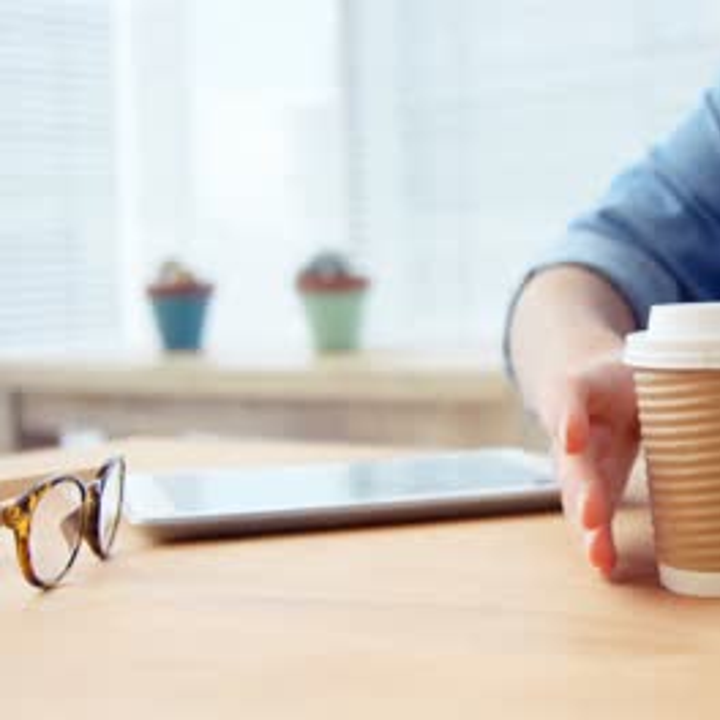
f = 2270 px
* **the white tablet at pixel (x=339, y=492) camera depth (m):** 1.1
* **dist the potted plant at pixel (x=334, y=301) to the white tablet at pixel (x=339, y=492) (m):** 1.2
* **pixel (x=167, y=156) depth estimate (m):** 2.7
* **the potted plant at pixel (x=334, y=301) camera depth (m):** 2.3
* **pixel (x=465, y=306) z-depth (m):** 2.6
